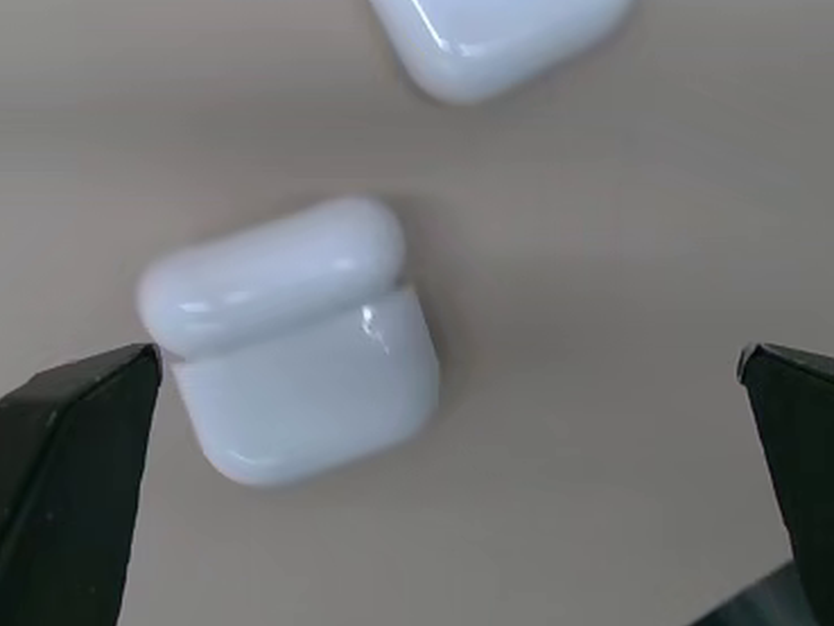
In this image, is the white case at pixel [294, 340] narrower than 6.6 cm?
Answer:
Yes
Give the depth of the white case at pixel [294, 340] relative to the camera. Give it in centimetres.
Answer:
16.7 cm
